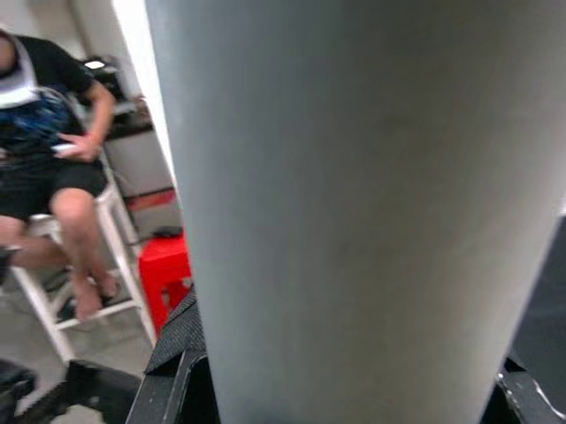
Give me the depth of point <420, 212>. (Unit: m)
Answer:
0.039 m
am i right that point <185, 371> is further from camera than point <437, 79>
Answer:
Yep
What depth would a depth sensor at the camera report for point <347, 201> (m)?
Answer:
0.039 m
Depth estimate for point <259, 88>, please. (Unit: m)
Answer:
0.038 m
